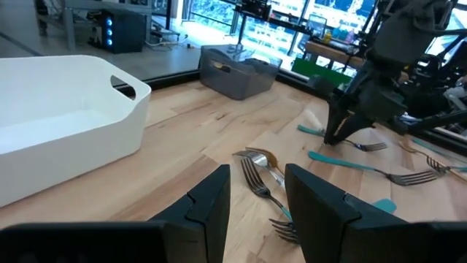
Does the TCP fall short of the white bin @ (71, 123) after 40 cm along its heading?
No
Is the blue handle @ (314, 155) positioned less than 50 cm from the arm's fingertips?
Yes
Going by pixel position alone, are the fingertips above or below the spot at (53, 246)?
Above
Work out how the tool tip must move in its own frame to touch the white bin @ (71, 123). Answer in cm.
23.0 cm to the left / 3.8 cm down / 20.1 cm forward
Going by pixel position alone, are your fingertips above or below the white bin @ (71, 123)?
Below
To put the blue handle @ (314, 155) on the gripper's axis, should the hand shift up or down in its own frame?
Down
